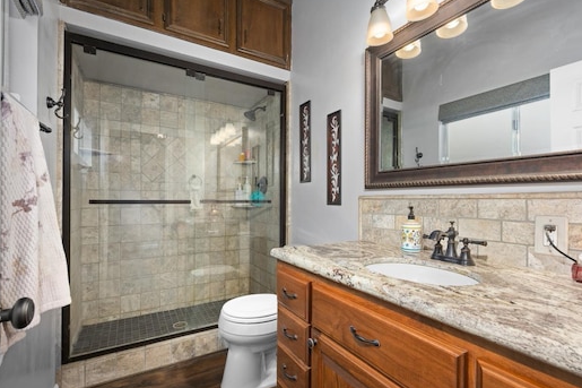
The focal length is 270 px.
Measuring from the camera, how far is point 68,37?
167cm

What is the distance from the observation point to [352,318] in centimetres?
85

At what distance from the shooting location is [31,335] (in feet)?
3.72

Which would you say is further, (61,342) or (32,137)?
(61,342)

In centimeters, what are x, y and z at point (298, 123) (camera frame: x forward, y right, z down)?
(226, 7, -58)

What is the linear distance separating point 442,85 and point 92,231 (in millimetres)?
2529

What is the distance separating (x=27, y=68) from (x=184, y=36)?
1024 millimetres

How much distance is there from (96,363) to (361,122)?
222 cm

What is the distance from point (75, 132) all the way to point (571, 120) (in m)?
2.44

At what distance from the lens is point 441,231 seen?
1142 mm

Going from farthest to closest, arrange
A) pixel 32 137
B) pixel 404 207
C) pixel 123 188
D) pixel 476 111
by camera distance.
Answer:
pixel 123 188 > pixel 404 207 > pixel 476 111 > pixel 32 137

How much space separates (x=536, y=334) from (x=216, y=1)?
2550mm

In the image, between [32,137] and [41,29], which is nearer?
[32,137]

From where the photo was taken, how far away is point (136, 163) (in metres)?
2.31

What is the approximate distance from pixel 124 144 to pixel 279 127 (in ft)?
4.27

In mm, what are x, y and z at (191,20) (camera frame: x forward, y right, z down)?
(1980, -712, -1243)

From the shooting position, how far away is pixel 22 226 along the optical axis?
2.72ft

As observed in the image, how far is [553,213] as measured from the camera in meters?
0.88

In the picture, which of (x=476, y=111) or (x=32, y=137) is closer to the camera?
(x=32, y=137)

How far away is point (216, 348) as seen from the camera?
6.69 ft

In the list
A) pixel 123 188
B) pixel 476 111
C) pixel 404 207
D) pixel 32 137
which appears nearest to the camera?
pixel 32 137

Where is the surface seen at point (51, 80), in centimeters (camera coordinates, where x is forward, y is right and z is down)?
(147, -127, -60)

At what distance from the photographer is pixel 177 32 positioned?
1926 mm
